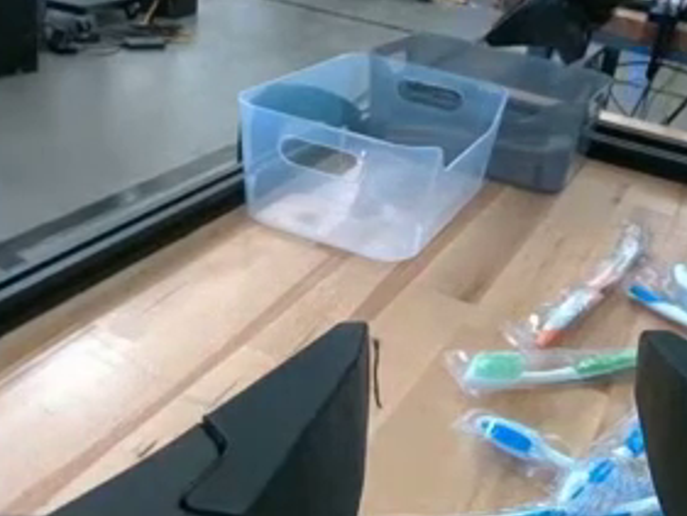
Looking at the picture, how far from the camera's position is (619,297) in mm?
495

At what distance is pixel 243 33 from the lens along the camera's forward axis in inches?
183.94

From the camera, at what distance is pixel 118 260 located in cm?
46.9

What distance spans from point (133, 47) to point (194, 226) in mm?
3908

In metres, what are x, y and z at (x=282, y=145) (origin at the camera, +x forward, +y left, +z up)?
(0.504, 0.037, 0.071)

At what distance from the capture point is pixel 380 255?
0.51 meters

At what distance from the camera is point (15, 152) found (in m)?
2.81

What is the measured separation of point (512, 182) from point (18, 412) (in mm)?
426

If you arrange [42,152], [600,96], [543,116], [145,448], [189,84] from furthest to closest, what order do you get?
[189,84]
[42,152]
[600,96]
[543,116]
[145,448]

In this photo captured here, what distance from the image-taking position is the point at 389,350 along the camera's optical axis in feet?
1.38

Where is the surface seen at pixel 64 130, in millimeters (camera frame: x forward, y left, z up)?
(3046, 1014, 471)

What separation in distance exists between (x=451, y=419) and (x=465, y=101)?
12.90 inches

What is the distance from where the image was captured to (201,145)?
307.5 centimetres

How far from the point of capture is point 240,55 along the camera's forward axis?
14.071ft

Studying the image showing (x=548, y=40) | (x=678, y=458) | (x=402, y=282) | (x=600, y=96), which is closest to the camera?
(x=678, y=458)

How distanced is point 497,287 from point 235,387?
189 millimetres

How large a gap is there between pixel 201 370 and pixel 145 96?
328.7 cm

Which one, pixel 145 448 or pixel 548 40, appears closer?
pixel 145 448

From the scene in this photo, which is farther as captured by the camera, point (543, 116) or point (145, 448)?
point (543, 116)

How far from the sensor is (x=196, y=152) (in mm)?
2990

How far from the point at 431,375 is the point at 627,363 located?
0.11 metres

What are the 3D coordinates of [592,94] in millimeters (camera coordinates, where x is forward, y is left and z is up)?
(642, -209, 137)

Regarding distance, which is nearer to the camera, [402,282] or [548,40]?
[402,282]
